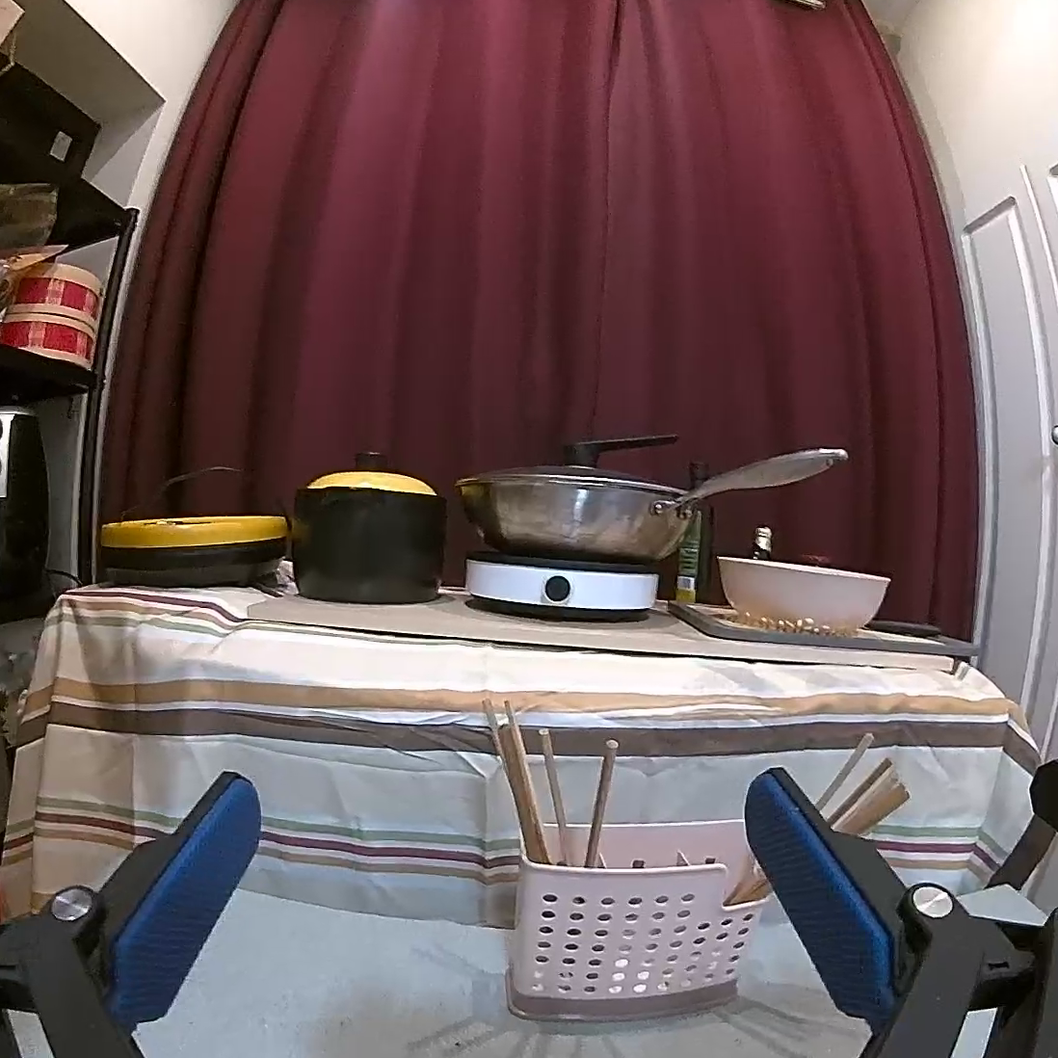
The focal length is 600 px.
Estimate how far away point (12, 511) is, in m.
0.68
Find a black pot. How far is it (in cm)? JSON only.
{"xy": [366, 535], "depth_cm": 73.1}
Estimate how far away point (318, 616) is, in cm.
67.1
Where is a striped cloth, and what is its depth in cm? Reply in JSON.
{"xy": [360, 739], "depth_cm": 57.6}
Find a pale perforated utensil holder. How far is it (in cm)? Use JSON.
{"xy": [618, 939], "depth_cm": 36.0}
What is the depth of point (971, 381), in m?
0.82
